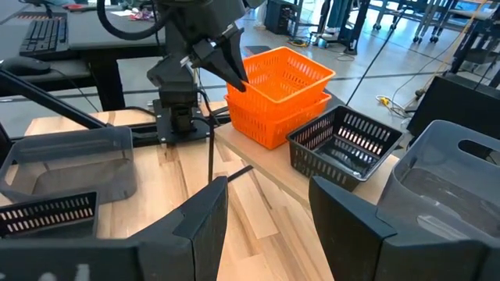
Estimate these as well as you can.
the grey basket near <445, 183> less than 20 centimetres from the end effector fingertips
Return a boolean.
False
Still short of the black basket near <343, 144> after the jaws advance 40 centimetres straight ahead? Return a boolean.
False
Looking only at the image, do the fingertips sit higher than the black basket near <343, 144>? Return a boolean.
False.
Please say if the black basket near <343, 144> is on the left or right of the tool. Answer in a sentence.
Measured against the claw, the black basket near <343, 144> lies right.
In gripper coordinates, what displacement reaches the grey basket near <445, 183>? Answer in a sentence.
Move the gripper 28.2 centimetres right, 13.3 centimetres down and 23.0 centimetres forward.
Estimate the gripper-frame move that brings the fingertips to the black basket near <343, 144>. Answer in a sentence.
Move the gripper 15.0 centimetres right, 9.9 centimetres down and 30.3 centimetres forward.
